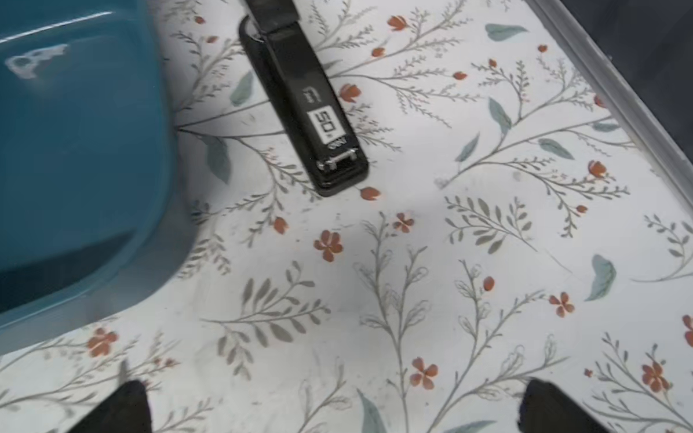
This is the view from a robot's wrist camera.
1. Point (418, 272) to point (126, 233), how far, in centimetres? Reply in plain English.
Close to 17.1cm.
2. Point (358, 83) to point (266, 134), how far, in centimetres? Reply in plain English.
Close to 7.5cm.
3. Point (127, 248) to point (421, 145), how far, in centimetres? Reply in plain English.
Close to 17.8cm.
